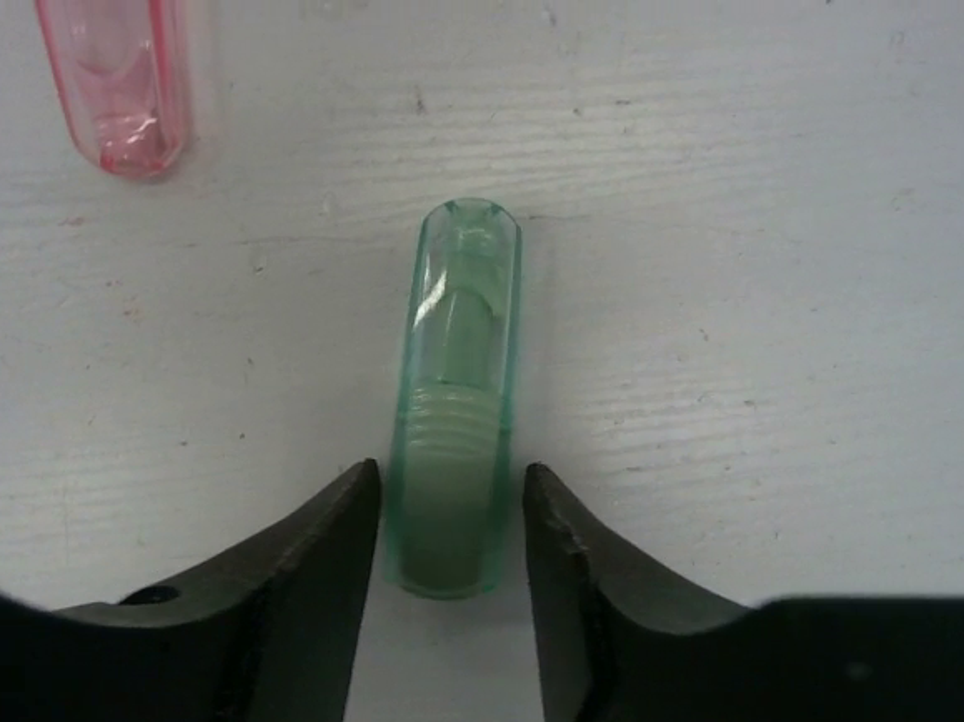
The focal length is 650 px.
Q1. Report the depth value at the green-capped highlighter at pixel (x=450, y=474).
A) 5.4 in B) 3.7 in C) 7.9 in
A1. A)

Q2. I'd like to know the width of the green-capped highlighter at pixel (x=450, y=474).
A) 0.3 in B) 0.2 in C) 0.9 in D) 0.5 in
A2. C)

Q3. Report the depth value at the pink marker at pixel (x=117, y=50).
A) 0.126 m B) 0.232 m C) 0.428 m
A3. A)

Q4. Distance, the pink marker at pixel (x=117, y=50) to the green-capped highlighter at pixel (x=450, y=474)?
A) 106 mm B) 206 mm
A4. A)

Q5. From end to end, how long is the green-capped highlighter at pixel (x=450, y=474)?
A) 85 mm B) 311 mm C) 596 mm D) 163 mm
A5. A)

